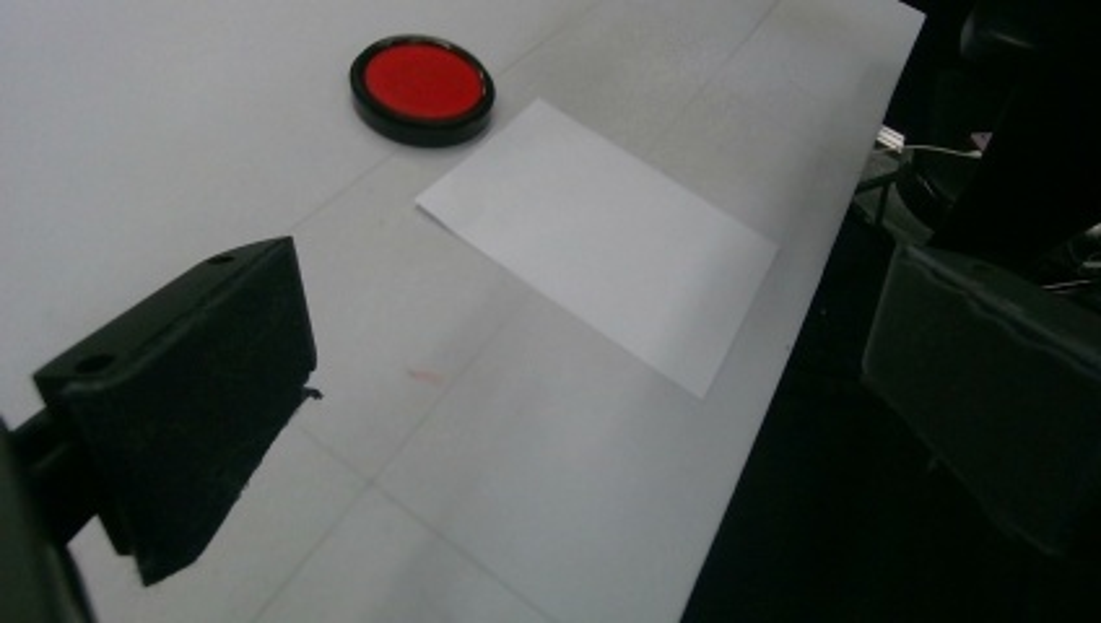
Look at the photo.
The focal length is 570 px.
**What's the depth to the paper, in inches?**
10.3in.

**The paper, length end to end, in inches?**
5.8in.

